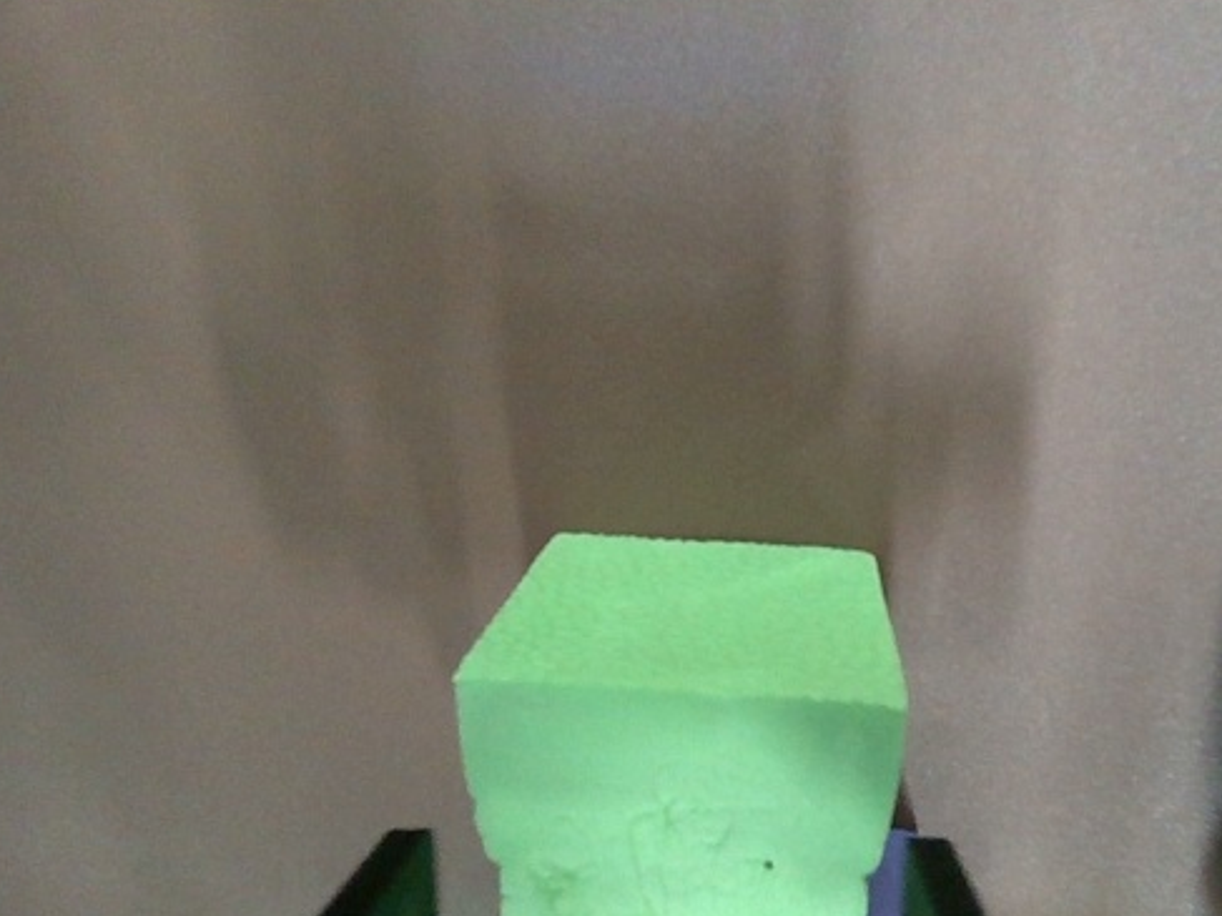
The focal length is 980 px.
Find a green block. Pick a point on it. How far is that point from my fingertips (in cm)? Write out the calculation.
Where the fingertips would meet: at (669, 903), depth ≈ 16.4 cm
Green block: at (681, 706), depth ≈ 12.8 cm
Ahead = object depth − fingertip depth = 12.8 − 16.4 = -3.6 cm
Right of the fingertips ≈ 0.4 cm
Down from the fingertips ≈ -4.0 cm
Distance = √(ahead² + right² + down²) = √((-3.6)² + 0.4² + (-4.0)²) = 5.4 cm
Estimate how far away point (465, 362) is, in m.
0.185
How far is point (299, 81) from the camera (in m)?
0.174
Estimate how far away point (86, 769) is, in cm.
24.0
